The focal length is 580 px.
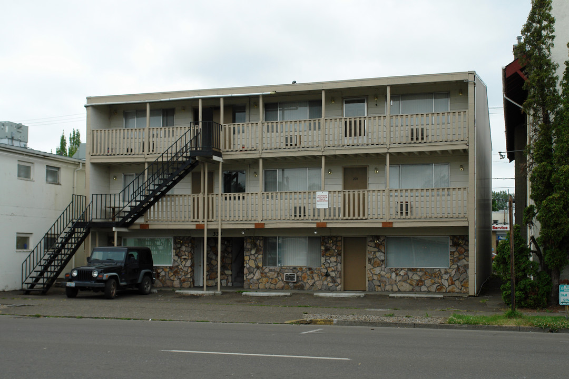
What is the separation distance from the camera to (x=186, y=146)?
23.1 metres

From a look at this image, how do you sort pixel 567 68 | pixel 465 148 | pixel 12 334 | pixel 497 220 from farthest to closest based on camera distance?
pixel 497 220 → pixel 465 148 → pixel 567 68 → pixel 12 334

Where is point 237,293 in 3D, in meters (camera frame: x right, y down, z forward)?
(-1.78, 3.99, 22.05)

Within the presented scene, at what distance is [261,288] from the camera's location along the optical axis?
2338 centimetres

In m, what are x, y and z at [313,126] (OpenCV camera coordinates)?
(1.11, -2.44, 22.39)

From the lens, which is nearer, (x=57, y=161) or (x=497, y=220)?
(x=57, y=161)

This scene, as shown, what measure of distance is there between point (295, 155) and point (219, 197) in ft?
10.9

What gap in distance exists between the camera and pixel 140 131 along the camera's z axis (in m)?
24.4

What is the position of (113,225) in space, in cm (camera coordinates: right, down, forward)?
(-686, 144, 2312)

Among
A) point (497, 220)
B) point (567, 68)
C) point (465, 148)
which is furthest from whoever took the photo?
point (497, 220)

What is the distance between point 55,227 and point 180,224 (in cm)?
644

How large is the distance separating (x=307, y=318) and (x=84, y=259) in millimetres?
15564

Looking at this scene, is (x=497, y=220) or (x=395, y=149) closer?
(x=395, y=149)

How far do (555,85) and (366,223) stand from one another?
308 inches

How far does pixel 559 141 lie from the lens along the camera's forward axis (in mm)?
16500

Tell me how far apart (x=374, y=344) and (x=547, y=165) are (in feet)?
29.8

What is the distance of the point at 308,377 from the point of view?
7.68 meters

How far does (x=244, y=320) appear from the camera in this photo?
592 inches

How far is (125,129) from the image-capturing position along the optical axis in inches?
962

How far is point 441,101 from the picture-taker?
22172mm

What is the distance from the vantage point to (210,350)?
9773mm

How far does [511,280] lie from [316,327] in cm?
499

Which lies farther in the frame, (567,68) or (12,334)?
(567,68)
